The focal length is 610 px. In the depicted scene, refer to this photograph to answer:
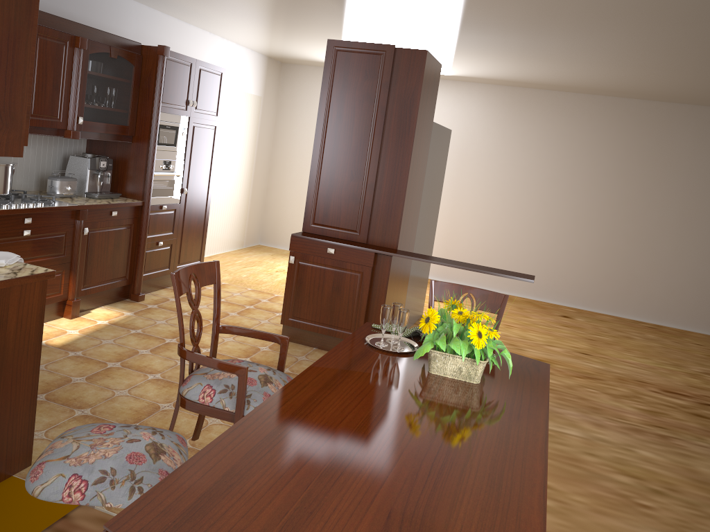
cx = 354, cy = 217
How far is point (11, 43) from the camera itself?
2.10m

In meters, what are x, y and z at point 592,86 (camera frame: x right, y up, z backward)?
(2.47, 1.36, -6.37)

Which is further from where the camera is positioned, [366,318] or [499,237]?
[499,237]

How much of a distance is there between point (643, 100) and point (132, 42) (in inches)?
211

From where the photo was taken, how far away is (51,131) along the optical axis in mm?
4079

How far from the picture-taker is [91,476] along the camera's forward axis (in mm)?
1514

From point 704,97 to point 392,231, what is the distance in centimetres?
386

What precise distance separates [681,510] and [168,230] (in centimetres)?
417

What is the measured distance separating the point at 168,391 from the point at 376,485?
7.73 ft

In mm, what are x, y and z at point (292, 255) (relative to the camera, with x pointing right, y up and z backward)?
(-442, -273, -4367)

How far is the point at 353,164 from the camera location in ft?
14.3

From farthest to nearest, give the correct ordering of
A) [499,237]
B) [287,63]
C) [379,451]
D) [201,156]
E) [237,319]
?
[287,63]
[499,237]
[201,156]
[237,319]
[379,451]

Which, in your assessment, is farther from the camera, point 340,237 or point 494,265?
point 494,265

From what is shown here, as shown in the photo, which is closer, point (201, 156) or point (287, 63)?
point (201, 156)

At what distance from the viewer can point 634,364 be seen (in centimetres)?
520

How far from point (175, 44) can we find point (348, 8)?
7.37 ft

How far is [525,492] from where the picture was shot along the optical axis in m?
1.36

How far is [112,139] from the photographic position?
4643 millimetres

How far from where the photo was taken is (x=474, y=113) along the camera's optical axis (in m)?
7.39

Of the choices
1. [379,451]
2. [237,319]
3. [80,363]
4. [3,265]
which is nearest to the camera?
[379,451]

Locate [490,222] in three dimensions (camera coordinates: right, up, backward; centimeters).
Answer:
(164, -7, -741)

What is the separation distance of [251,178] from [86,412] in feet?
16.5

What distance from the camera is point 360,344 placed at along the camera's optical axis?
2.23 meters
